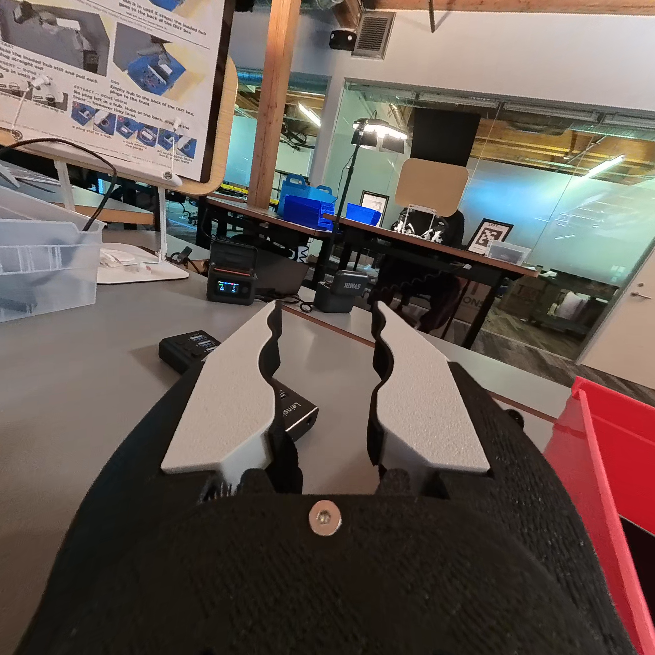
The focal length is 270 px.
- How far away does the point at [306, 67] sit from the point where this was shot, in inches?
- 138.4in
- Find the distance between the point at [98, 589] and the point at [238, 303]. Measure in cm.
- 43.9cm
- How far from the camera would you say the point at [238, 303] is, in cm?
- 46.1cm
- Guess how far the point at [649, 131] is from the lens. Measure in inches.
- 102.3in
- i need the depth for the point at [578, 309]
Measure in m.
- 3.205m
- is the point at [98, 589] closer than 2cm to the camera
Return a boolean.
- false
